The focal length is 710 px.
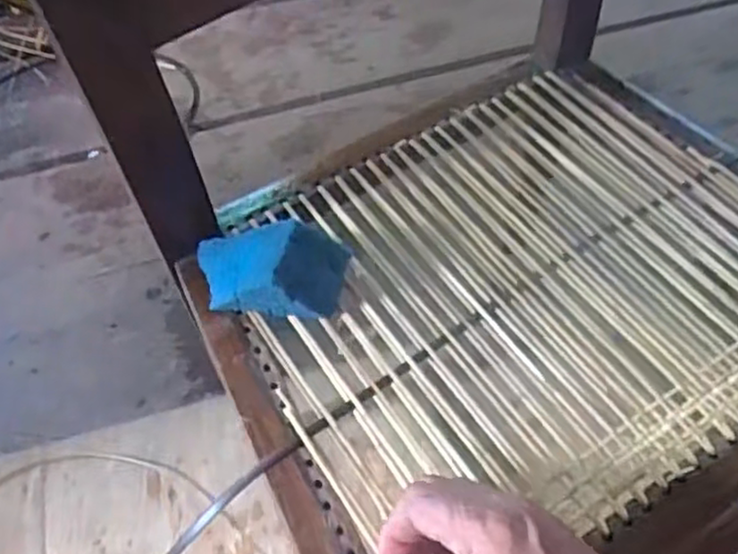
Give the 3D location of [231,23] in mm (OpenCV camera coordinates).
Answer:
(-271, -501, 1413)

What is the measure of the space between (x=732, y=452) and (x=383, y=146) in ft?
1.147

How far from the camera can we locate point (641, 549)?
1.326 feet

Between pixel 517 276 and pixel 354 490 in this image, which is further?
pixel 517 276

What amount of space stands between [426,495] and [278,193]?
0.306 m

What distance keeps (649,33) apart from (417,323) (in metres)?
1.162

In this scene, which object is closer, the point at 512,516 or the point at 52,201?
the point at 512,516

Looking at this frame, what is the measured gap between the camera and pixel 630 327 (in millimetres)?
493

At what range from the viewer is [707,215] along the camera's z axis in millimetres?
555

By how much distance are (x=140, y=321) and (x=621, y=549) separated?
792 mm

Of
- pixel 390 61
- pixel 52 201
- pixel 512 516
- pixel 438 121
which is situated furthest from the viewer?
pixel 390 61

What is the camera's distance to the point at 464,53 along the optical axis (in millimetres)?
1317

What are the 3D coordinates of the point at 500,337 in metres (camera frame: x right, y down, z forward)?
(0.091, 0.042, 0.492)

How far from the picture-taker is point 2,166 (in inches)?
48.76

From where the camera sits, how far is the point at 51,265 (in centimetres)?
108.8

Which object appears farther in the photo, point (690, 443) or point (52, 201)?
point (52, 201)

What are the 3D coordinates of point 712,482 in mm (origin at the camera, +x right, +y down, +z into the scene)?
(204, 122, 424)

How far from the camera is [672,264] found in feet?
1.726

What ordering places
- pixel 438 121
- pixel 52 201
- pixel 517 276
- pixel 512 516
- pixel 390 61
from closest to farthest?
pixel 512 516, pixel 517 276, pixel 438 121, pixel 52 201, pixel 390 61

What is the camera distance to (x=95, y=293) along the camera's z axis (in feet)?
3.460

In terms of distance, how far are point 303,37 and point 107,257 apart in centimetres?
57.7

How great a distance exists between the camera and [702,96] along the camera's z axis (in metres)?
1.278

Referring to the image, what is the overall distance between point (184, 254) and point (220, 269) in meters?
0.042
